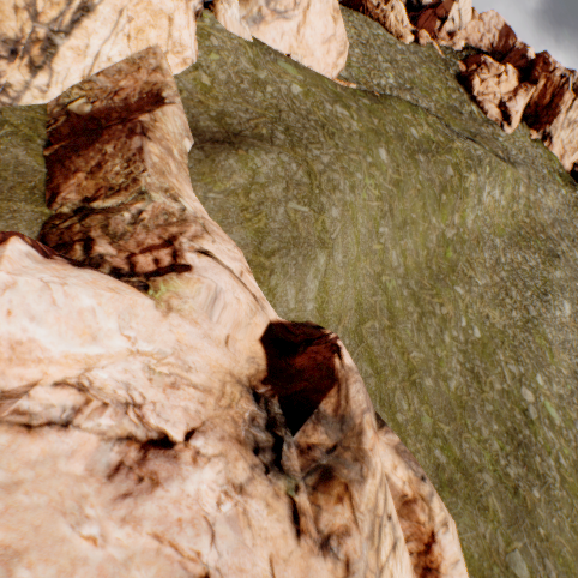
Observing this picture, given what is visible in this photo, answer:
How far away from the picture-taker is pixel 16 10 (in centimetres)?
1162

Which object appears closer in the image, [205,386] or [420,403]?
[205,386]

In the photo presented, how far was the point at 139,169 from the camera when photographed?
13402mm

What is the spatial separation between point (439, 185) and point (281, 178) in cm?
1812

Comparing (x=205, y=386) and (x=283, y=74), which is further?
(x=283, y=74)

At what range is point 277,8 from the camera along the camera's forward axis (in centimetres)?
2520

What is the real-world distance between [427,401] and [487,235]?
22174 millimetres

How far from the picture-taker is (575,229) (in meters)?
54.6

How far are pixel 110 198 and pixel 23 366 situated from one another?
7135mm

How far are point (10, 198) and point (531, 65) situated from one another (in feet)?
257

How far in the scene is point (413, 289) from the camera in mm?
24583

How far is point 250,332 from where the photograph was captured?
13515 millimetres

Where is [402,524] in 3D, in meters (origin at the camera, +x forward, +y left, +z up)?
(12.69, -3.92, -8.09)

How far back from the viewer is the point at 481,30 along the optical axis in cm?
6687

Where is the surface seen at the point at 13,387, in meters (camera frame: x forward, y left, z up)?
(7.22, 4.80, -1.76)

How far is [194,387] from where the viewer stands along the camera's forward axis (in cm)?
1030

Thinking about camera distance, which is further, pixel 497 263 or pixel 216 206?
pixel 497 263

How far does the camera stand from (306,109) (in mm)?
23133

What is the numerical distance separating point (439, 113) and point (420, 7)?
37.9 metres

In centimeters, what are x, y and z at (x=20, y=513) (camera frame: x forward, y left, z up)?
(564, 368, -313)

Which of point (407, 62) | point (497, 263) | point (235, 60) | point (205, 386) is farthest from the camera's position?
point (407, 62)

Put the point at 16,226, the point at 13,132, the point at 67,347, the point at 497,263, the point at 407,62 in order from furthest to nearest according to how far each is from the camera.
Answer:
1. the point at 407,62
2. the point at 497,263
3. the point at 13,132
4. the point at 16,226
5. the point at 67,347

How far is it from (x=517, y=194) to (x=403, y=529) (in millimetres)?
43912
